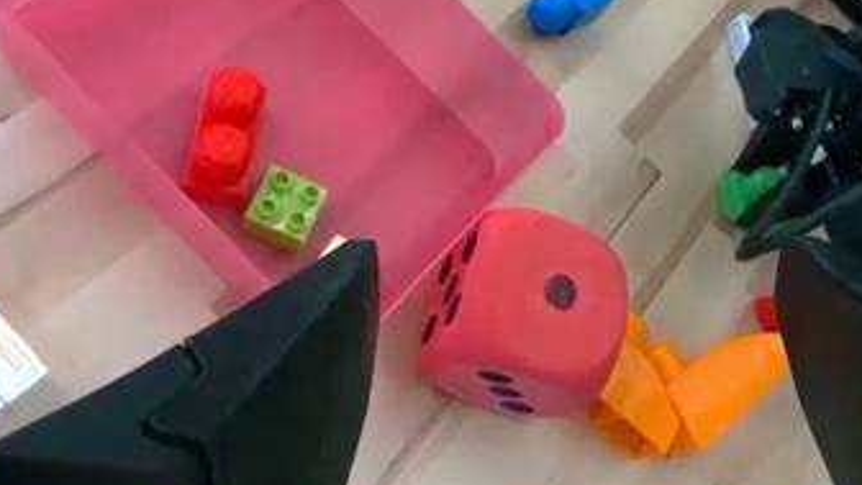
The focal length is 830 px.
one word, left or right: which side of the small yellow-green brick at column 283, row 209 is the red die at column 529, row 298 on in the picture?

Right

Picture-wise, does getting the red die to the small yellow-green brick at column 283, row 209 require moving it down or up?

Up

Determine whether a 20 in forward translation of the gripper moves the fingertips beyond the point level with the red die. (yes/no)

Yes

